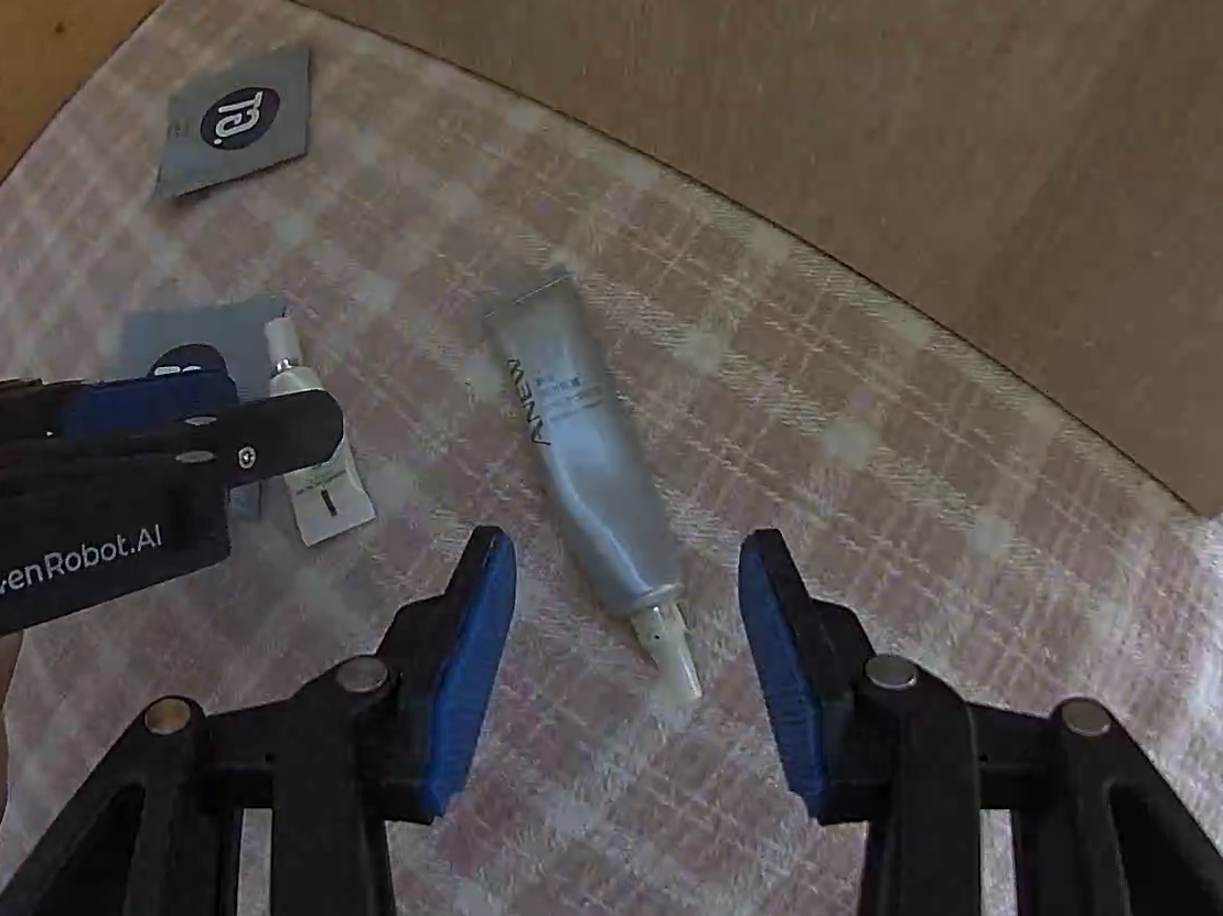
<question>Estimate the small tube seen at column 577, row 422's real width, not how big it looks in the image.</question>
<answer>2.5cm or so.</answer>
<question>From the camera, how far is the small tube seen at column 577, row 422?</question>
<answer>Close to 17.2cm.</answer>
